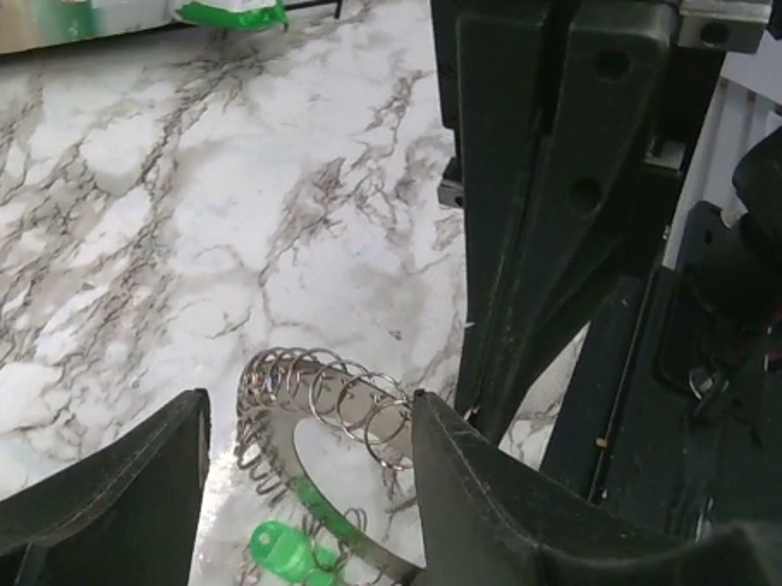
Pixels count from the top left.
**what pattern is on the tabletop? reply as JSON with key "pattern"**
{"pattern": "marble veining"}

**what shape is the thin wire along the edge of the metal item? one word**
Coiled

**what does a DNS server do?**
It translates domain names into IP addresses.

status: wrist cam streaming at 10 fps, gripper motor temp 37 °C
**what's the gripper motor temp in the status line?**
The gripper motor temp is 37 °C.

**How wide does the green key located at (x=282, y=552) measure? Answer in a sentence.**
From the image, the width of the green key located at (x=282, y=552) is estimated at 0.023 metres.

**So how long's the green key located at (x=282, y=552)? Answer in a sentence.**
Lengthwise, the green key located at (x=282, y=552) comes in at around 0.050 metres.

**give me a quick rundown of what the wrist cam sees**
The black gripper fingers are at the bottom, in front of a metal item edged with wire and a small bright green plastic piece on a light surface. More black mechanical parts fill the right side. Part of a packet with a green edge shows at the top.

